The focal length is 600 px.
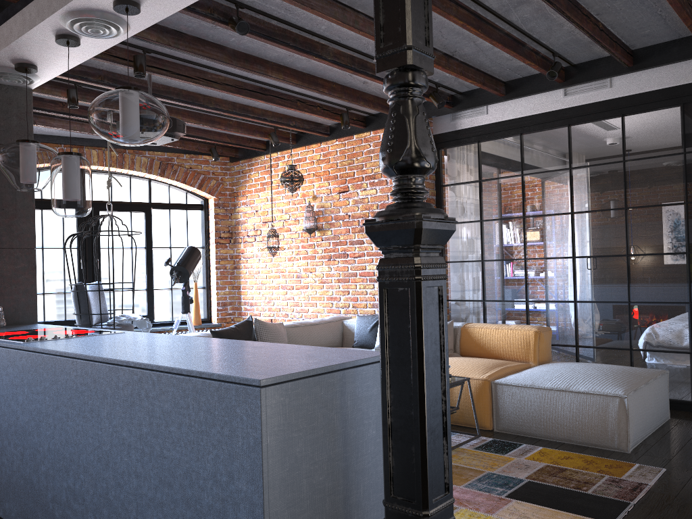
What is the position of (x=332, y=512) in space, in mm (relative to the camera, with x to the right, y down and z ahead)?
(-40, 750, 1804)

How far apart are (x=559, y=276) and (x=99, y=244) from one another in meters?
5.16

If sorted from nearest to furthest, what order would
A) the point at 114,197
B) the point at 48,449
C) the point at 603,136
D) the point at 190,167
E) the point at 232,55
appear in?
the point at 48,449 < the point at 232,55 < the point at 603,136 < the point at 190,167 < the point at 114,197

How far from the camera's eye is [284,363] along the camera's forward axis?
188 centimetres

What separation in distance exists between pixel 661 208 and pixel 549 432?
2028 millimetres

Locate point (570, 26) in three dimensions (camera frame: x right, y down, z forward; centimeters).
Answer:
(151, -159, 403)

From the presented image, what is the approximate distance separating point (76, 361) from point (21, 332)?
1211 millimetres

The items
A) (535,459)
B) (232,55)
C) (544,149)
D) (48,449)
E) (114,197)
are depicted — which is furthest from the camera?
(114,197)

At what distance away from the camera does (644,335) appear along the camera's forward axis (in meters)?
4.70

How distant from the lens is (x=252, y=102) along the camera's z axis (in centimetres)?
558

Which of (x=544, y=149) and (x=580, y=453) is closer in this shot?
(x=580, y=453)

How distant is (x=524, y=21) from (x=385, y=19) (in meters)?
2.63

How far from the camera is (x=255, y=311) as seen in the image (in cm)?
743

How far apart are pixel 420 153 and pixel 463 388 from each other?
290 cm

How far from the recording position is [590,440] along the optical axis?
3.68 meters

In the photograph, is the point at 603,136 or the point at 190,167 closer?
the point at 603,136

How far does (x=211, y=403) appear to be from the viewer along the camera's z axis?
175cm

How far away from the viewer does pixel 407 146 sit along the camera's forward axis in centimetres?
164

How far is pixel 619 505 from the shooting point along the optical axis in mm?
2767

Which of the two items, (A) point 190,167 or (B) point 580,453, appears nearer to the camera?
(B) point 580,453

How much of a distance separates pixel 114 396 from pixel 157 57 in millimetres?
3043

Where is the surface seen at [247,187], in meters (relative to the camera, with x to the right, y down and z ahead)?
(-1.23, -0.95, 7.50)

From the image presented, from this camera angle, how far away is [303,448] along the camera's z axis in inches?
67.7
